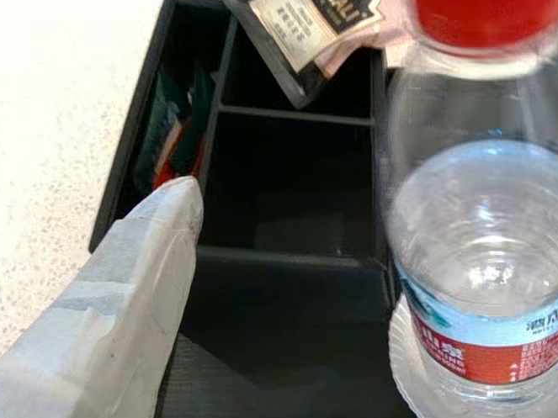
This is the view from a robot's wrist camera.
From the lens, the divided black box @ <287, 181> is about 31.7 cm away.
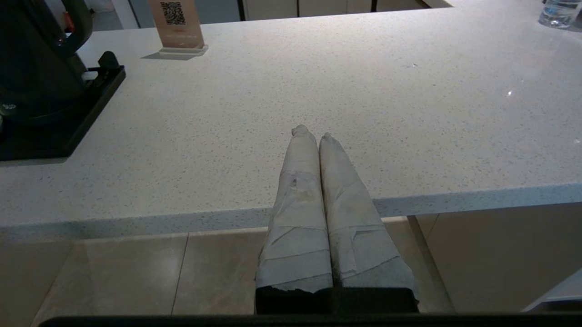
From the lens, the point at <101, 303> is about 116.5 cm away.
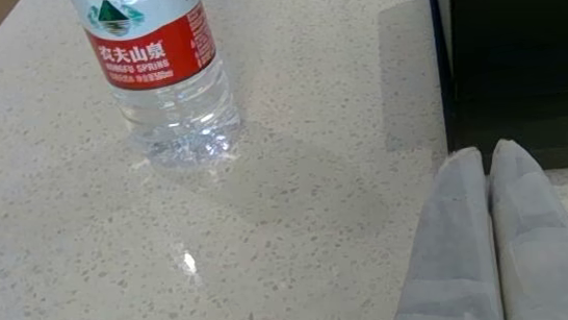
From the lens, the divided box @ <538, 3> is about 37.1 cm away.
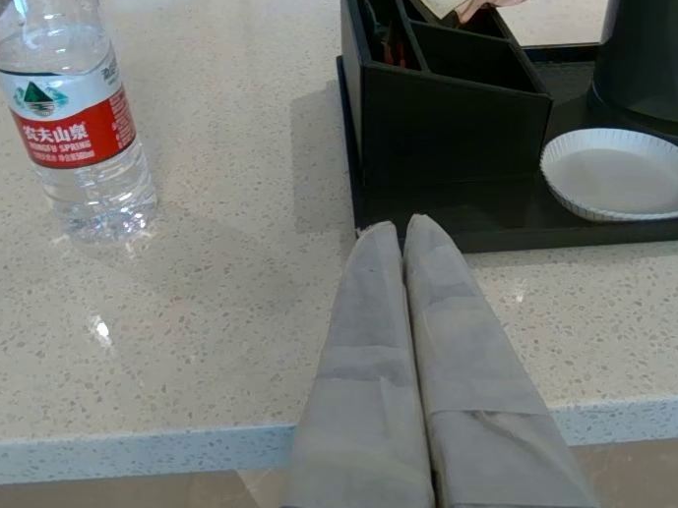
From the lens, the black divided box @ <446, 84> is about 38.4 cm away.
